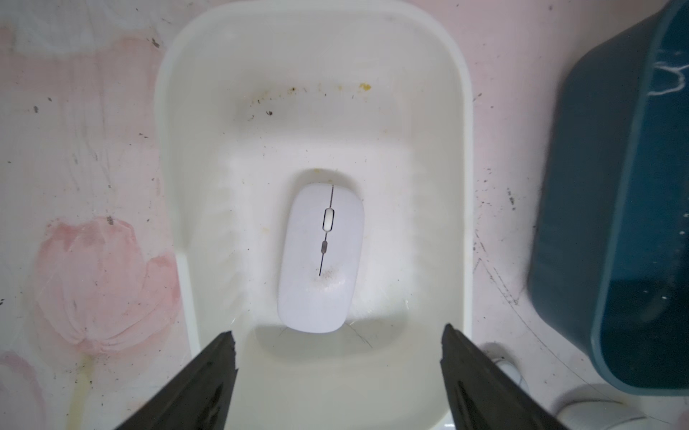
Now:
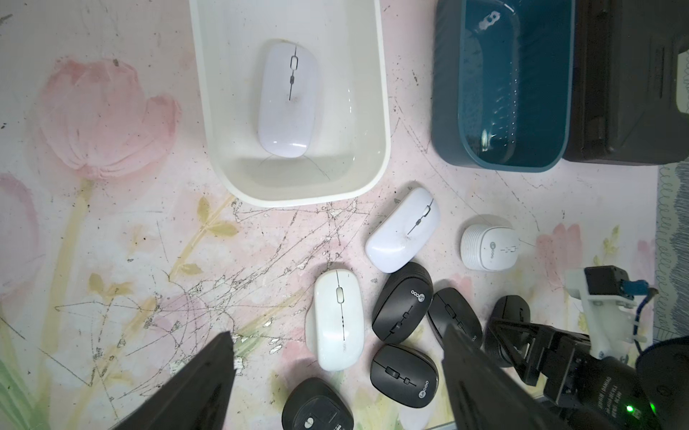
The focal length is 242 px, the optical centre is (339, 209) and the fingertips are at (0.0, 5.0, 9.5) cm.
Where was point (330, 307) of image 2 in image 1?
out of view
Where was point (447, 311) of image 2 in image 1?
out of view
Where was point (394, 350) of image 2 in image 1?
out of view
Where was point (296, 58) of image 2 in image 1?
[331, 212]
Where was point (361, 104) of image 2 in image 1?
[426, 251]
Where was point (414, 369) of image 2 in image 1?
out of view
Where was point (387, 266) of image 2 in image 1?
out of view
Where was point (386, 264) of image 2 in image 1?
out of view
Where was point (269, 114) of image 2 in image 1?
[291, 285]
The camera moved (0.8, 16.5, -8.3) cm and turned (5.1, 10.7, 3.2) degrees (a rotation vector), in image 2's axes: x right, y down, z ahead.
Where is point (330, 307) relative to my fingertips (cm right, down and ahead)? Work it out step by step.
Match in image 1: out of view, so can't triangulate
Estimated depth ~ 26.6 cm
Right of the camera ~ -1.0 cm
Down from the camera ~ 10.1 cm
Offset = (right, down, depth) - fingertips = (-1.0, 10.1, 26.6) - (0.0, 5.0, 9.5) = (-1.0, 5.1, 17.1) cm
Between the fingers? no
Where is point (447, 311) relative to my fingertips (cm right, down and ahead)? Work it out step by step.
Match in image 1: out of view, so can't triangulate
Estimated depth ~ 31.2 cm
Right of the camera ~ 14.0 cm
Down from the camera ~ 12.4 cm
Offset = (right, down, depth) - fingertips = (14.0, 12.4, 31.2) - (0.0, 5.0, 9.5) = (14.0, 7.4, 21.7) cm
Between the fingers? no
